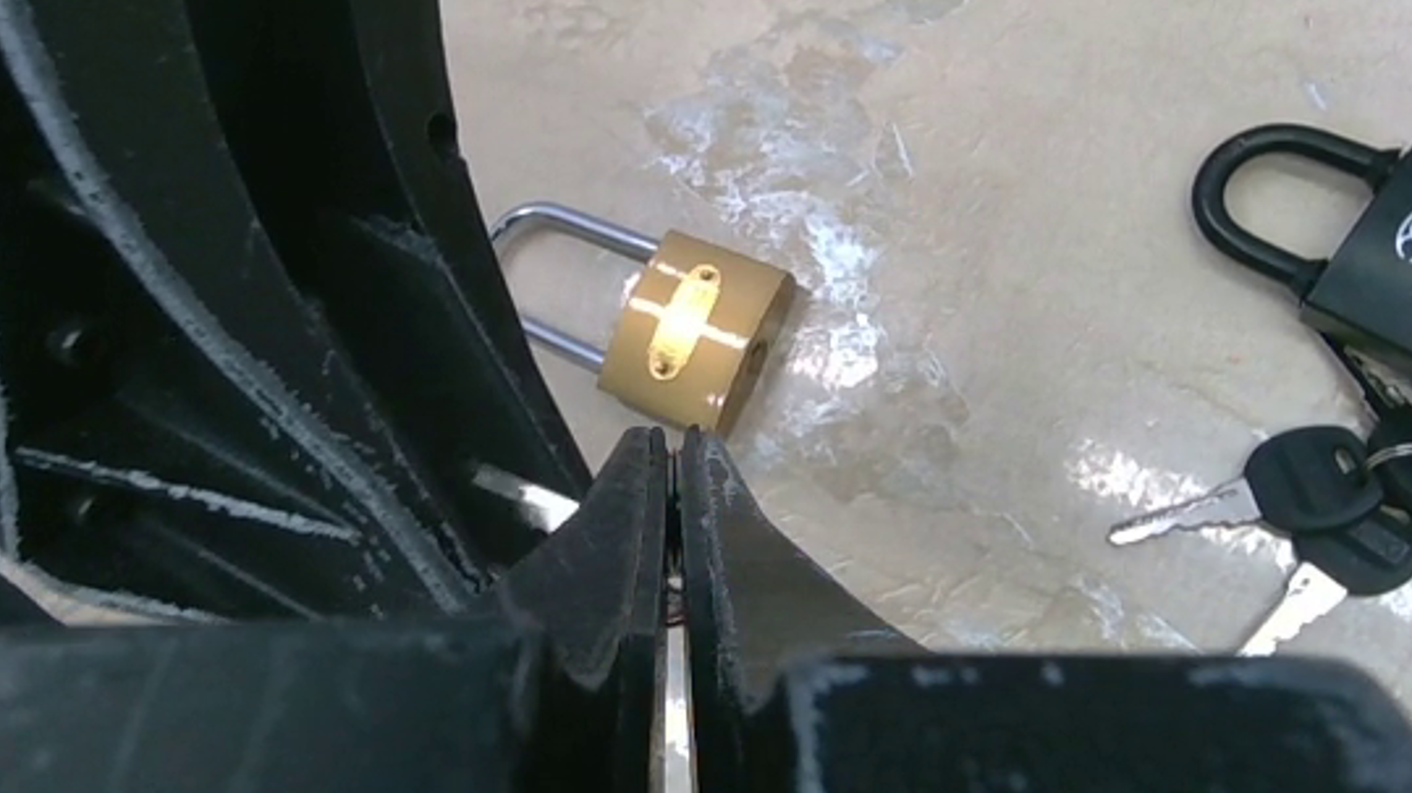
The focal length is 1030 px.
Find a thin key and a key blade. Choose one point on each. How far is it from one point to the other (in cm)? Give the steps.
Thin key: pixel (1303, 482), depth ≈ 25.0 cm
Key blade: pixel (1227, 506), depth ≈ 25.8 cm
Gap in the image plane ≈ 1.6 cm
Depth gap = 25.8 − 25.0 = 0.8 cm
Straight-line distance = √(gap in the image plane² + depth gap²) = √(1.6² + 0.8²) = 1.8 cm
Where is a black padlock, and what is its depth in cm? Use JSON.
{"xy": [1408, 291], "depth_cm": 23.8}
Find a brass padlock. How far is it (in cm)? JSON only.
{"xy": [703, 312], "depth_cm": 31.7}
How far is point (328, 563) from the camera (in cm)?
14.2
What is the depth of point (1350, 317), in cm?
24.4
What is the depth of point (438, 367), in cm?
16.1
